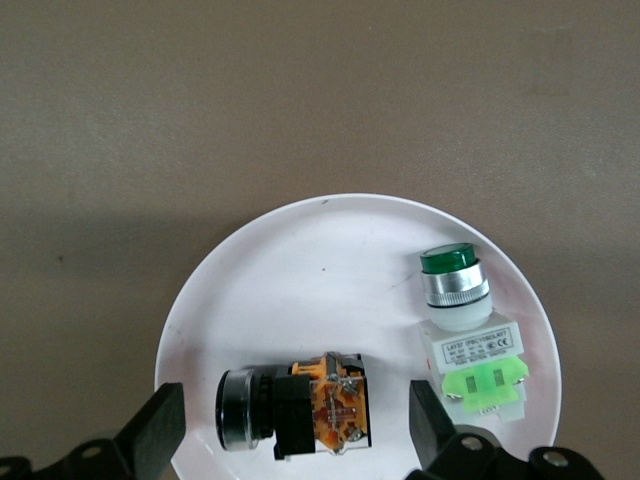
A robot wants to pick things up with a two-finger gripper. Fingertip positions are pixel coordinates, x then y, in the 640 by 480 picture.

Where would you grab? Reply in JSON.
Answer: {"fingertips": [[290, 338], [304, 455]]}

